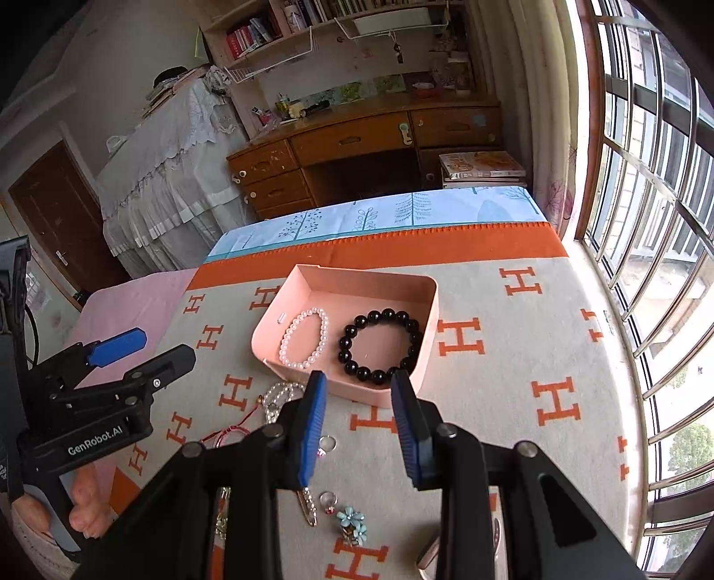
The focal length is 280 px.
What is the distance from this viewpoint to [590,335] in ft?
0.692

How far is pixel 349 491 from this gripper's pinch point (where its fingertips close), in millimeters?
141

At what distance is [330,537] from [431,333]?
21.3cm

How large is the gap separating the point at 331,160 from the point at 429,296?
3.133 feet

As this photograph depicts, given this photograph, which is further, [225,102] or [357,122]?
[225,102]

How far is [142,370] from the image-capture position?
0.115 m

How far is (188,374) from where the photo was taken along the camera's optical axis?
333 mm

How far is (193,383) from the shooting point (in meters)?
0.322

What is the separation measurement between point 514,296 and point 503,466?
25.4 cm

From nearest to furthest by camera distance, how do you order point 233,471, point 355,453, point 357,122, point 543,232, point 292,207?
point 233,471, point 355,453, point 543,232, point 357,122, point 292,207

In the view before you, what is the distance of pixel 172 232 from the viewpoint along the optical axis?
4.207 ft

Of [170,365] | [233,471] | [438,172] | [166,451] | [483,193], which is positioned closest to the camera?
[233,471]

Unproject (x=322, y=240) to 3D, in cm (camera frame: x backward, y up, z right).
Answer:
(-43.3, 10.8, -5.7)

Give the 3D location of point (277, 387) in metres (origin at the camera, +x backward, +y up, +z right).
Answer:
(-0.285, -0.090, -0.090)

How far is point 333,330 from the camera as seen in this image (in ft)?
1.023

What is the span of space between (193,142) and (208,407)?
4.316 ft

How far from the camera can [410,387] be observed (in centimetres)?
10.4

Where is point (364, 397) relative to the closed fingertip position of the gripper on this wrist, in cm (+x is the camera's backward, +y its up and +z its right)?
(-9.9, -4.2, 0.4)

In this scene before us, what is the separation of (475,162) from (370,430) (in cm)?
80.8

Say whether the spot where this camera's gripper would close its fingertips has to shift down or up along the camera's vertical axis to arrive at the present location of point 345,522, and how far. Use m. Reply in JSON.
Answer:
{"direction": "down", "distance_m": 0.135}

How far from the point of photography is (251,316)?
37.1 centimetres

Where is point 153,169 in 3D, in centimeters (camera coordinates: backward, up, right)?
(-107.5, 78.5, -116.3)

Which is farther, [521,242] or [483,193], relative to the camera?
[483,193]

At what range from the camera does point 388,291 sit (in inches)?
12.02

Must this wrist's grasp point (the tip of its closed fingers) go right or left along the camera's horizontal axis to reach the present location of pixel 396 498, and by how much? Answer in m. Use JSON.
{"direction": "right", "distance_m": 0.030}

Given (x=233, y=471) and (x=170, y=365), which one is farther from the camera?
(x=170, y=365)

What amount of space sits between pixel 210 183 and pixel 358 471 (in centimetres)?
137.5
